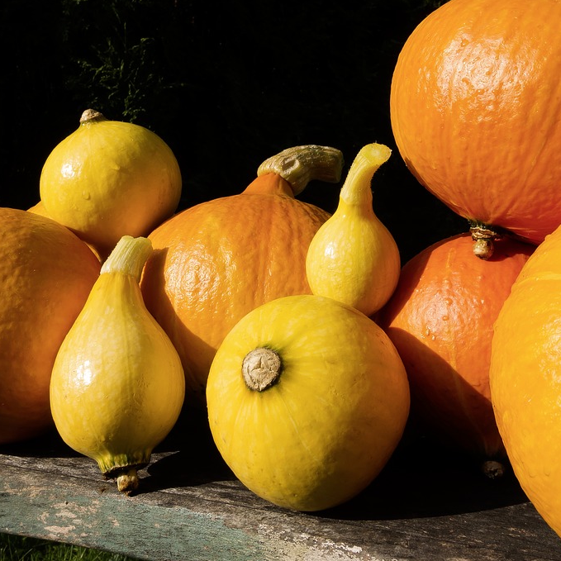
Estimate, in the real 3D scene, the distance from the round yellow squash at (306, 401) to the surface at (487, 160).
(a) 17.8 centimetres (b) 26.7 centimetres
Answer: (a)
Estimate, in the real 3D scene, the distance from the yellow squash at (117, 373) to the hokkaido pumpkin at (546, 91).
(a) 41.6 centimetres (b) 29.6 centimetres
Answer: (b)
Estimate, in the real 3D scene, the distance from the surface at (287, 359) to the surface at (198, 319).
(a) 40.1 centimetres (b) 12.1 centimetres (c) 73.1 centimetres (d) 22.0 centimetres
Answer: (b)
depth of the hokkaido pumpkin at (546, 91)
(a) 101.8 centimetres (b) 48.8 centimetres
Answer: (b)
